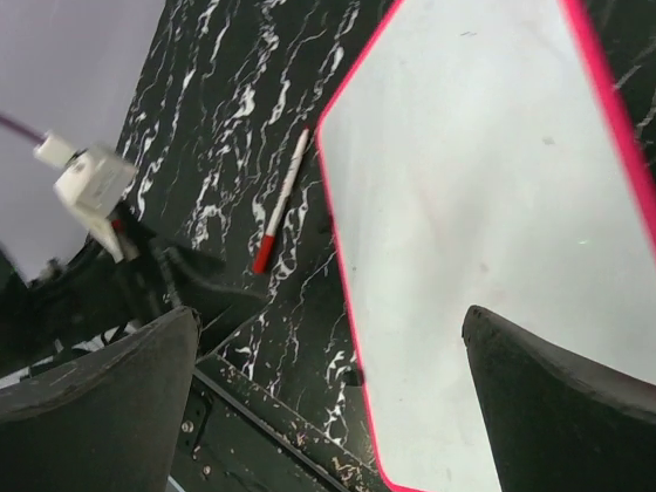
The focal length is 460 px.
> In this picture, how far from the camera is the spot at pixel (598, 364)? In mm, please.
93 millimetres.
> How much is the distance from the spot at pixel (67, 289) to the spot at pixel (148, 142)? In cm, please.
39.8 centimetres.
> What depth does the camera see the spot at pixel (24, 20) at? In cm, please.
59.8 centimetres.
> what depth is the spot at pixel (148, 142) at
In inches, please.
26.1 inches.
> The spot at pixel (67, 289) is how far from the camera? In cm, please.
31.5 centimetres.
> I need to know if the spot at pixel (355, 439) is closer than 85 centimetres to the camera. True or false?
True.
